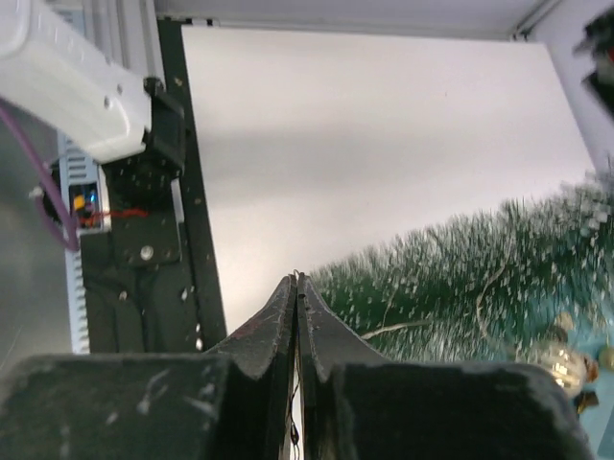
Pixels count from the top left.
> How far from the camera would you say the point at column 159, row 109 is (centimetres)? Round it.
33cm
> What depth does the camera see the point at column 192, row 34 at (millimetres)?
531mm
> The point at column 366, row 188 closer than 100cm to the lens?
yes
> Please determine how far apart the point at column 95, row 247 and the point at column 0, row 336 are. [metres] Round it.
0.12m
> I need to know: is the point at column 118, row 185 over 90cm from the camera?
no
